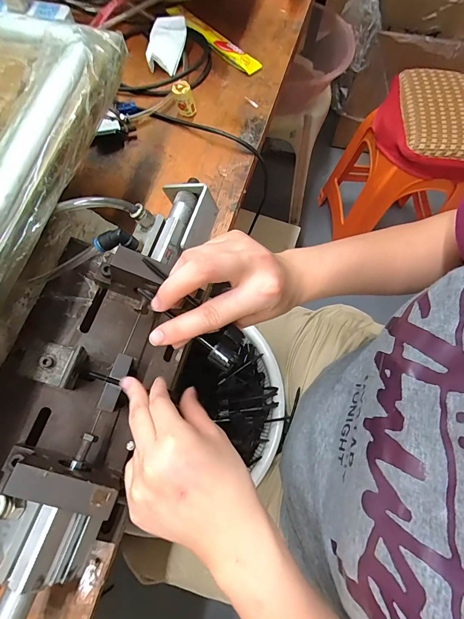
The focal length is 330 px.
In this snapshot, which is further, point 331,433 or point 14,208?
point 331,433

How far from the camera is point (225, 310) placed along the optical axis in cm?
21.7

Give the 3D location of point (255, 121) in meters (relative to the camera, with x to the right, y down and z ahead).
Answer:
(0.036, -0.282, 0.492)

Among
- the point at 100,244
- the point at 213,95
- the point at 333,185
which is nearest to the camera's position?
the point at 100,244

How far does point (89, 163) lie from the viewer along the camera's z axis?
1.476ft

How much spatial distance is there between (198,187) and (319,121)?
0.875 metres

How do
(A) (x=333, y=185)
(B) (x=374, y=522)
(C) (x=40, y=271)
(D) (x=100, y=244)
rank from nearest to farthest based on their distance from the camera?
(B) (x=374, y=522) → (D) (x=100, y=244) → (C) (x=40, y=271) → (A) (x=333, y=185)

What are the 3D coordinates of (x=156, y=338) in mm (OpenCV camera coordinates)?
(-52, 20, 226)

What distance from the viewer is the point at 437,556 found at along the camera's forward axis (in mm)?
154

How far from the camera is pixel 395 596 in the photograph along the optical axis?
159 mm

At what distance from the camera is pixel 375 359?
0.239 metres

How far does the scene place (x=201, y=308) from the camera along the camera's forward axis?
21.8cm

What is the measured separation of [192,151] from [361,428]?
1.361ft

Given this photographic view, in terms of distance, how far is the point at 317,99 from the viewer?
911 millimetres

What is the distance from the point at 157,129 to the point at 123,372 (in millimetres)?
368

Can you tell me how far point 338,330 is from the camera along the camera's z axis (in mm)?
509

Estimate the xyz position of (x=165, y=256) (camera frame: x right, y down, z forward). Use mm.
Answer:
(-61, -48, 300)

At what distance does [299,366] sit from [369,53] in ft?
3.866

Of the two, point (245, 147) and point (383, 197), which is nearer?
point (245, 147)

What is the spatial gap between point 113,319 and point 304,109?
0.902 metres

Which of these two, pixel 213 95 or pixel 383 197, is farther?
pixel 383 197

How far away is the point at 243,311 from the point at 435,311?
4.78 inches

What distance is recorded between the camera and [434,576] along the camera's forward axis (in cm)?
15.0
